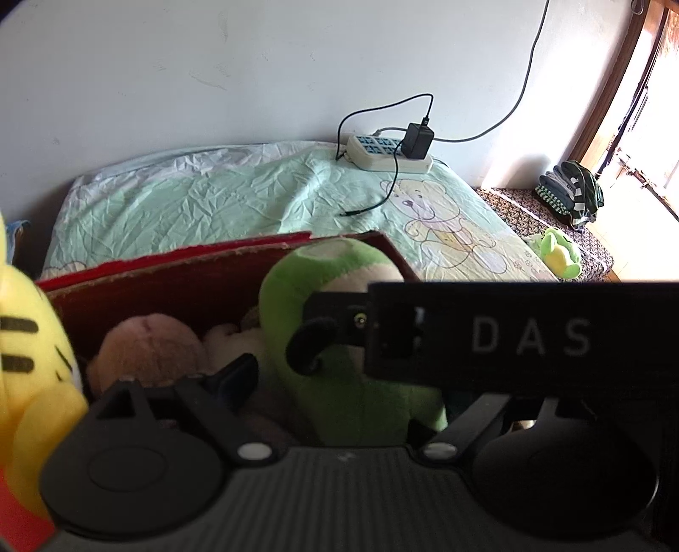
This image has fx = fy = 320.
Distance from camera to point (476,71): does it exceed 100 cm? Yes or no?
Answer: no
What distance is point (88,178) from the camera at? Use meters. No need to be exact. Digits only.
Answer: 0.35
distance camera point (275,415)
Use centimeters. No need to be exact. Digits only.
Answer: 12
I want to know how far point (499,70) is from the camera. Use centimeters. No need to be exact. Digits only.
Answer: 61
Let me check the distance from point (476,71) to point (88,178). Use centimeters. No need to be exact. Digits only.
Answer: 83
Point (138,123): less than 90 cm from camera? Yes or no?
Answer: yes
